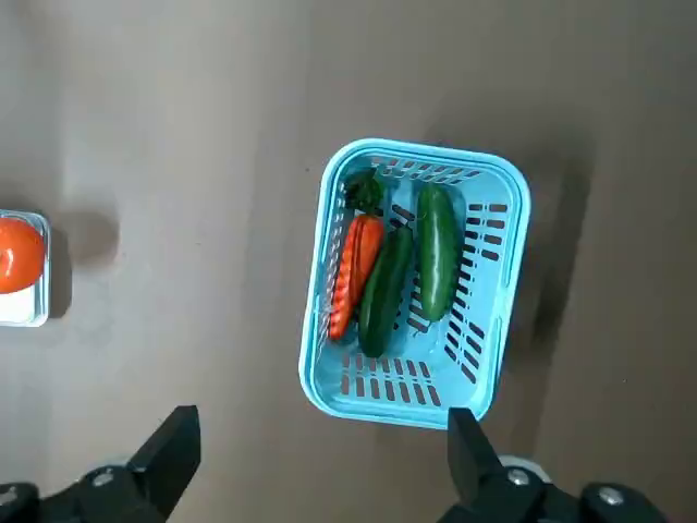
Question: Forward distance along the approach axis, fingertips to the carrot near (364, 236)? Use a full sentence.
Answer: Measured along the approach axis, the fingertips are short of the carrot near (364, 236) by 0.360 m.

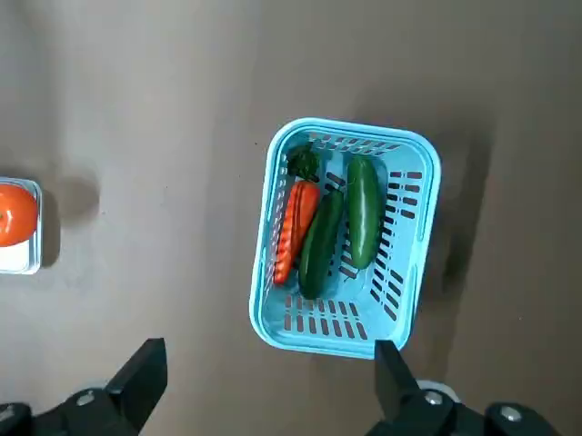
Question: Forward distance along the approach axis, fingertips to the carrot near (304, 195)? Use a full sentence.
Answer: Measured along the approach axis, the fingertips are short of the carrot near (304, 195) by 0.362 m.

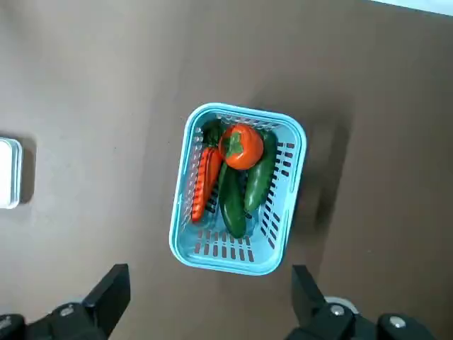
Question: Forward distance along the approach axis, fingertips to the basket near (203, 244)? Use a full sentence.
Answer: Measured along the approach axis, the fingertips are short of the basket near (203, 244) by 0.359 m.

